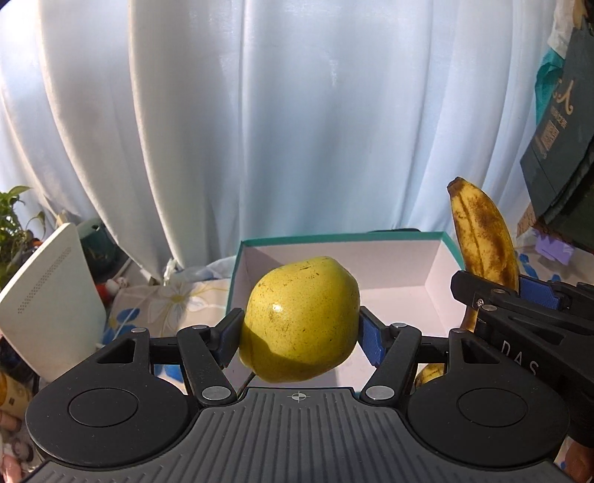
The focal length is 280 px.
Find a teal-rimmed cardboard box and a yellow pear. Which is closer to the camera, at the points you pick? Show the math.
Teal-rimmed cardboard box: at (403, 272), depth ~ 40.1 cm
Yellow pear: at (300, 329), depth ~ 11.1 cm
Depths: 11.1 < 40.1
Closer to the camera: yellow pear
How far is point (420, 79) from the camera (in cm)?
35.6
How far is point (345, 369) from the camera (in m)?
0.320
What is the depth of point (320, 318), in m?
0.113
